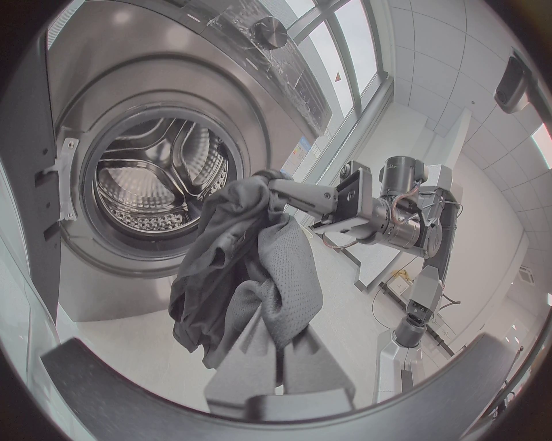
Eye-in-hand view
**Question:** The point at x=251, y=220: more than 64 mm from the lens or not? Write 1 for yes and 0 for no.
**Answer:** 1

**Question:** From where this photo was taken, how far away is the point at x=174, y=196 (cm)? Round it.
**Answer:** ~52 cm

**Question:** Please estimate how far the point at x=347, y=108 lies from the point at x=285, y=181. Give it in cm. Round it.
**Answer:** ~216 cm

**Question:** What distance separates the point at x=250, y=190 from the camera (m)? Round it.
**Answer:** ~0.13 m

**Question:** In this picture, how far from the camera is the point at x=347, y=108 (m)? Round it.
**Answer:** ~1.53 m

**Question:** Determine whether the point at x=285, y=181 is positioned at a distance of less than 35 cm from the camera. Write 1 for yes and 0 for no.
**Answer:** 1

